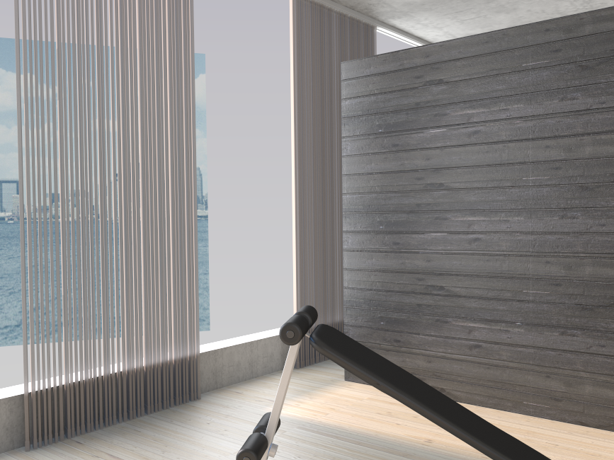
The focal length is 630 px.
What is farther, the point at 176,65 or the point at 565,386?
the point at 176,65

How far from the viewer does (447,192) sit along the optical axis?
374cm

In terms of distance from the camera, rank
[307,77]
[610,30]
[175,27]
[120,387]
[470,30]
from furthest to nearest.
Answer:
[470,30], [307,77], [175,27], [120,387], [610,30]

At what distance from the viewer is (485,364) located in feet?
11.9

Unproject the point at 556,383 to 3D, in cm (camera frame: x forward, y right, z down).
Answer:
(337, 134, 82)

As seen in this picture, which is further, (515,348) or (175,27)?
(175,27)

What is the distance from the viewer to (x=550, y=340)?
338 centimetres

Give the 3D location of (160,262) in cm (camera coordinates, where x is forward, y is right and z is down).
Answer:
(364, -85, 19)

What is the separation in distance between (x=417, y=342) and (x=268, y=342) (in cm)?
112

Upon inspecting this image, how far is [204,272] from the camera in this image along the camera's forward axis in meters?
33.4

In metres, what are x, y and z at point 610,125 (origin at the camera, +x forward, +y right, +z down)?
(3.17, 1.53, -0.52)

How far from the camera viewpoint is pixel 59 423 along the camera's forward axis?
3.22 metres

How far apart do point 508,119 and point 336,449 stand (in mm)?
1994

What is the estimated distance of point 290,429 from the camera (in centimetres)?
327

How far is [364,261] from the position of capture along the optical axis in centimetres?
412

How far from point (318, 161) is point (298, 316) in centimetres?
260

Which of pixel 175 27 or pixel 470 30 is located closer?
pixel 175 27

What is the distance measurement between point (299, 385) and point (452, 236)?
1.41m

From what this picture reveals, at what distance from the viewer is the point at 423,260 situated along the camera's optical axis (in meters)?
3.85

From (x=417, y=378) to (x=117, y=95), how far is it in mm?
2178

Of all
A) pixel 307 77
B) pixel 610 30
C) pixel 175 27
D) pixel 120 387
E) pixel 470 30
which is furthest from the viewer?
pixel 470 30

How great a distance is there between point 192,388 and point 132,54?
1.98 metres

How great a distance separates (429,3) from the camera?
4930 millimetres
